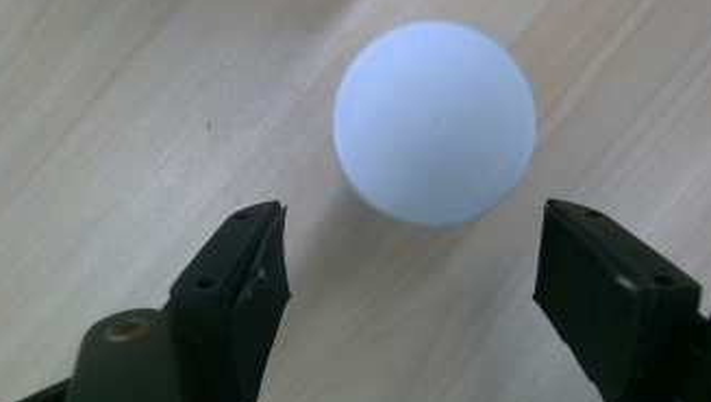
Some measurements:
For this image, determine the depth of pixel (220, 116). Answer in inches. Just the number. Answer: 5.6
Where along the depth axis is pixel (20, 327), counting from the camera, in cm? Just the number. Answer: 14.3
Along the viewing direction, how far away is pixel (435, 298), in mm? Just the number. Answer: 149
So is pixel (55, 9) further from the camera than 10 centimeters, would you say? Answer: Yes.
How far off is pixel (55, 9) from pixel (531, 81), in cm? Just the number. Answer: 14.4
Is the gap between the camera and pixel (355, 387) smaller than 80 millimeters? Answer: No.
